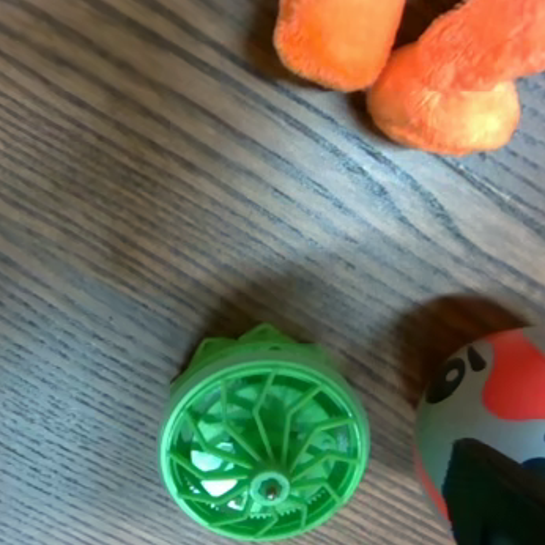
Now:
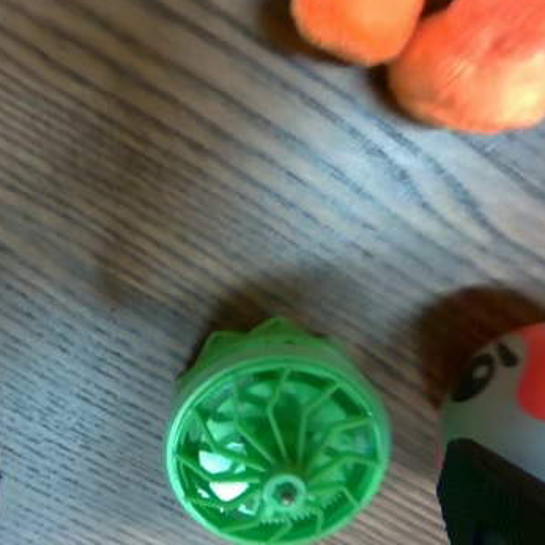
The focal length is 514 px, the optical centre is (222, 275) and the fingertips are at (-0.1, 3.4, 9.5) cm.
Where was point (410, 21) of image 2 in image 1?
[382, 54]
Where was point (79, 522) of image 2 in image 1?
[78, 519]
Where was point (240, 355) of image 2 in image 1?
[228, 360]
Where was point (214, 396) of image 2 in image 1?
[204, 399]
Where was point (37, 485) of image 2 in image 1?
[38, 484]
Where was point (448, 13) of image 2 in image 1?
[415, 48]
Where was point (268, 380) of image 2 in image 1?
[255, 383]
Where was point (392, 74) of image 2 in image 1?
[369, 100]
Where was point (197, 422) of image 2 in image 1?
[189, 424]
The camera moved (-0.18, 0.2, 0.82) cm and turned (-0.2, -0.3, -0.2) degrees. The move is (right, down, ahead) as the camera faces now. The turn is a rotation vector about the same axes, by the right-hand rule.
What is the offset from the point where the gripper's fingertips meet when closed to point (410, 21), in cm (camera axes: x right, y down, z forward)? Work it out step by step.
In image 1: (382, 54)
Lens distortion: small
Without the rotation = (382, 54) rotated by (0.2, 0.3, 0.2) degrees = (386, 52)
Shift in y = 52 - 21 = 31 px
Pixels from centre = 52 - 275 = -223 px
Depth = (focal length * move down - pixels from centre * move ahead) / shift = (514 * 0.2 - (-223) * 0.82) / 31 = (102.8 - (-182.86)) / 31 = 285.66 / 31 = 9.2 cm
Right of the camera = (x - centre x) * depth / focal length = (410 - 222) * 9.2 / 514 = 3.4 cm
Down from the camera = (y - centre y) * depth / focal length = (21 - 275) * 9.2 / 514 = -4.5 cm
From the fingertips = (right, down, depth) - fingertips = (3.4, -4.5, 9.2) - (-0.1, 3.4, 9.5) = (3.5, -7.9, -0.3) cm
Between the fingers? no
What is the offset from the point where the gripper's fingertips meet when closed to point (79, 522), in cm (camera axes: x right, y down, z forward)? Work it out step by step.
In image 1: (78, 519)
Lens distortion: small
Without the rotation = (78, 519) rotated by (0.2, 0.3, 0.2) degrees = (80, 516)
Shift in y = 516 - 522 = -6 px, too small to triangulate
Depth ~ 14.6 cm
Right of the camera = (x - centre x) * depth / focal length = (79 - 222) * 14.6 / 514 = -4.1 cm
Down from the camera = (y - centre y) * depth / focal length = (522 - 275) * 14.6 / 514 = 7.0 cm
From the fingertips = (right, down, depth) - fingertips = (-4.1, 7.0, 14.6) - (-0.1, 3.4, 9.5) = (-4.0, 3.6, 5.1) cm
Between the fingers? no
